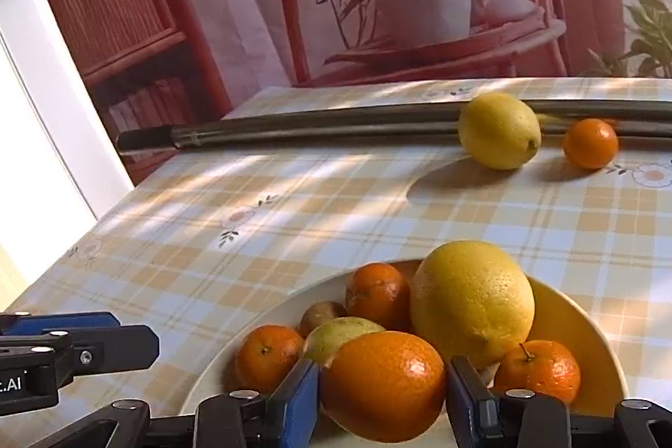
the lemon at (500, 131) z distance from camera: 35.5 centimeters.
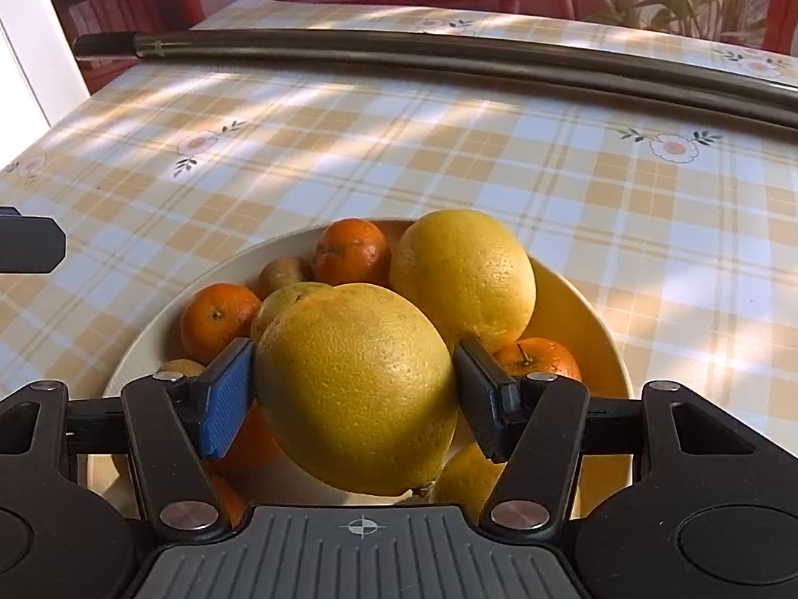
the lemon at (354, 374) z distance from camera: 11.4 centimeters.
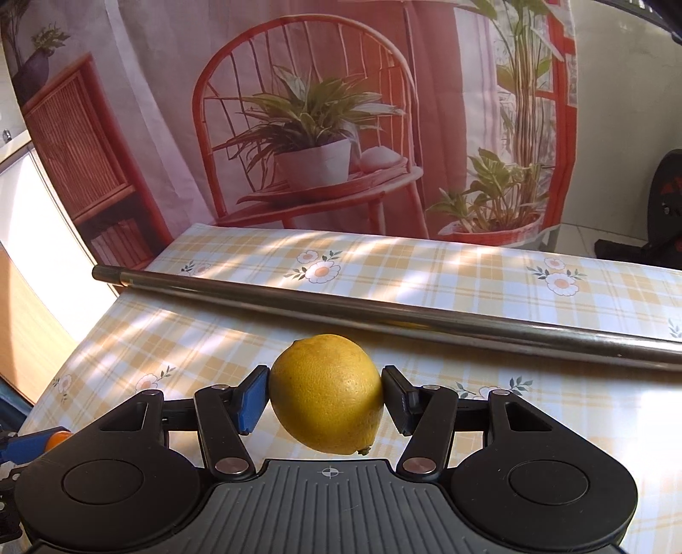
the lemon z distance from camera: 11.4 centimeters.
